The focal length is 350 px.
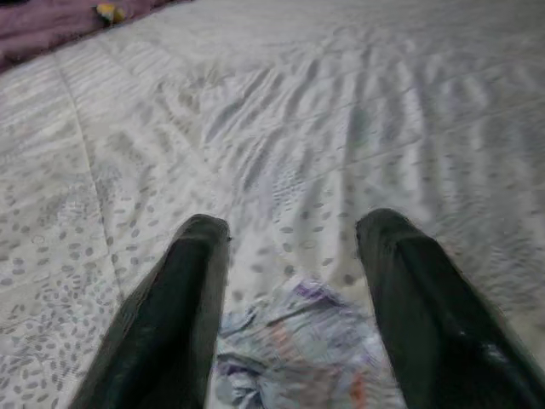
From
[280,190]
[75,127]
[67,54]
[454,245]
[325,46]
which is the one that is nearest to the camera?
[454,245]

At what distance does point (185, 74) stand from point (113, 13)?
21.03 inches

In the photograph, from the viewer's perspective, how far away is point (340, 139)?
0.34 meters

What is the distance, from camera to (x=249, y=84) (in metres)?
0.48

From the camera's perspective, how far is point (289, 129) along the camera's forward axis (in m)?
0.37

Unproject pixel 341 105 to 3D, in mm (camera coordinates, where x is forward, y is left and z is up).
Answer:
(406, -82, 113)

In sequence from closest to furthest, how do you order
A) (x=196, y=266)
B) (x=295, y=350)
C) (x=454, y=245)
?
(x=196, y=266)
(x=295, y=350)
(x=454, y=245)

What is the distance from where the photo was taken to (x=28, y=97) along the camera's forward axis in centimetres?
51.3

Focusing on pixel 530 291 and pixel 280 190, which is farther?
pixel 280 190

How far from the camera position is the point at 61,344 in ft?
0.60

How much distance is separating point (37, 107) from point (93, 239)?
13.19 inches

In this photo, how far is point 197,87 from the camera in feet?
1.61

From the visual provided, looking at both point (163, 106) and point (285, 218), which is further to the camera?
point (163, 106)

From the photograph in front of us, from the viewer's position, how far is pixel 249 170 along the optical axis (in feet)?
1.00

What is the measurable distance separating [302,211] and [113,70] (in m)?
0.50

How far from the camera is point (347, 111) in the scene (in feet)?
1.29

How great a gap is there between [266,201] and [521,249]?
169mm

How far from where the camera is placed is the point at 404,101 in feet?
1.33

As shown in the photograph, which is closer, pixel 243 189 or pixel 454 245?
pixel 454 245

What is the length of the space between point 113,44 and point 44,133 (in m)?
0.44

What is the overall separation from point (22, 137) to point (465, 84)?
0.54 meters

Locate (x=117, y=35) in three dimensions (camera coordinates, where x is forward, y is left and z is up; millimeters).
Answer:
(822, 366, 395)

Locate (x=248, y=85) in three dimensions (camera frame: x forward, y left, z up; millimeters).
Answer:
(480, 33, 161)
